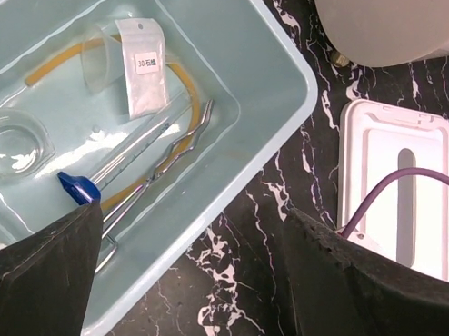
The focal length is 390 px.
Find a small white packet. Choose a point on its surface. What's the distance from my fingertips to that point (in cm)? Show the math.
Where the fingertips would meet: pixel (189, 211), depth ~ 14.9 cm
Small white packet: pixel (142, 35), depth ~ 39.0 cm
Ahead = object depth - fingertip depth = 39.0 - 14.9 = 24.1 cm
Right of the fingertips ~ -5.1 cm
Down from the fingertips ~ -14.6 cm
Straight-line distance = sqrt(ahead**2 + right**2 + down**2) = sqrt(24.1**2 + (-5.1)**2 + (-14.6)**2) = 28.6 cm
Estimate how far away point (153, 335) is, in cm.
41.6
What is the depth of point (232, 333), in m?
0.452
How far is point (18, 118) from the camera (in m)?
0.374
